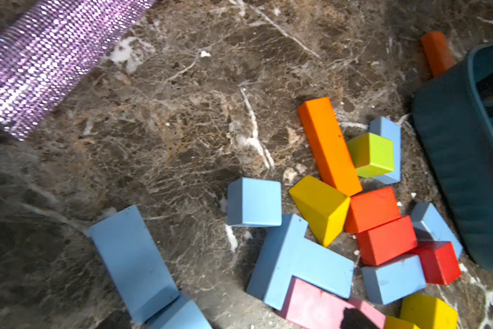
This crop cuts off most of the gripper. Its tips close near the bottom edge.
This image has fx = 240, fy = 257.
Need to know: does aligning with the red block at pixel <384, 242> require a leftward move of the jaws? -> no
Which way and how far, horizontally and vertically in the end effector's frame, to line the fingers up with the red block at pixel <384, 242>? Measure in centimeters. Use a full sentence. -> Move the gripper 13.7 centimeters to the right and 5.3 centimeters down.
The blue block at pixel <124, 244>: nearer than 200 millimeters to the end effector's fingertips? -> yes
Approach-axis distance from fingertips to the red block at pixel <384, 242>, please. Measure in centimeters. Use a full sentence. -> Along the tool axis, the red block at pixel <384, 242> sits beyond the tool tip by 10.8 centimeters.
